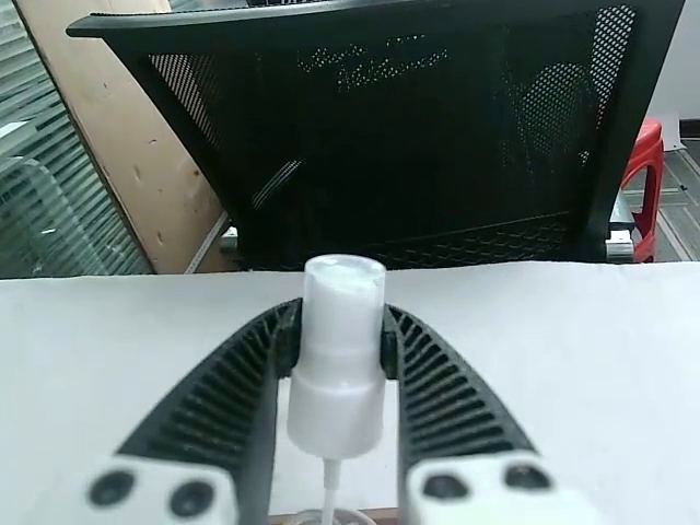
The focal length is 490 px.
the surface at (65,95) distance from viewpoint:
91 centimetres
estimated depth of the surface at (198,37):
36 centimetres
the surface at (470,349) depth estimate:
34 centimetres
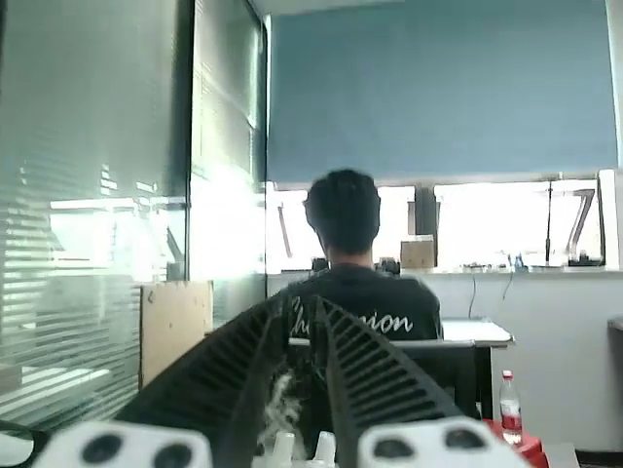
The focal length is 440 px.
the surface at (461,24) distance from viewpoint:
228 centimetres
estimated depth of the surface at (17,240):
101 centimetres
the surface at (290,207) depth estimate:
253 centimetres
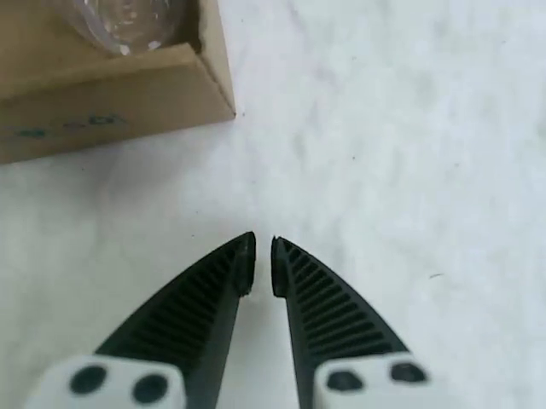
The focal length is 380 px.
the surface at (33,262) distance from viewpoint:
15 centimetres
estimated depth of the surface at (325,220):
14 centimetres
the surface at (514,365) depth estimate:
13 centimetres
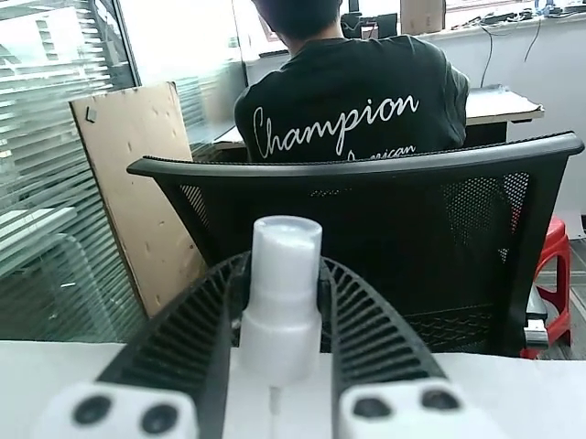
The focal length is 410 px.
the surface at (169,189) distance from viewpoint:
51 centimetres
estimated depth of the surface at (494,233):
51 centimetres
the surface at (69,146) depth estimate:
101 centimetres
